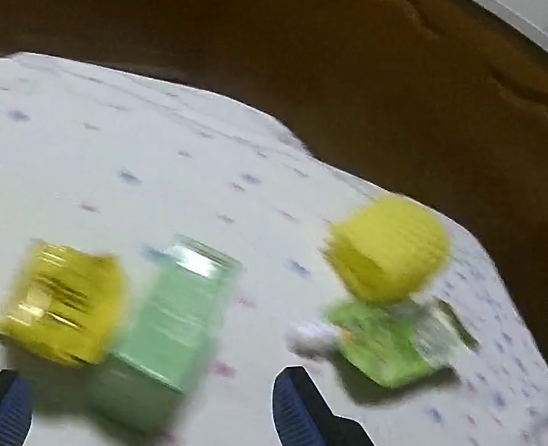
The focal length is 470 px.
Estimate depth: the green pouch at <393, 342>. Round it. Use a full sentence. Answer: The green pouch at <393, 342> has a depth from the camera of 29 cm.
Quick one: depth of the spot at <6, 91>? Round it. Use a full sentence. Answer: The distance from the camera to the spot at <6, 91> is 34 cm.
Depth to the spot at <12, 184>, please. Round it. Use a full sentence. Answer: Looking through the camera, the spot at <12, 184> is about 27 cm away.
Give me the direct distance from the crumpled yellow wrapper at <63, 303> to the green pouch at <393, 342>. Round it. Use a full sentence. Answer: A straight line from the crumpled yellow wrapper at <63, 303> to the green pouch at <393, 342> would be 21 cm long.
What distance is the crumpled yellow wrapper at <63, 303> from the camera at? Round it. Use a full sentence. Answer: In camera coordinates, the crumpled yellow wrapper at <63, 303> has a depth of 18 cm.
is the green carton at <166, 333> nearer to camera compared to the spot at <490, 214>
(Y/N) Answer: Y
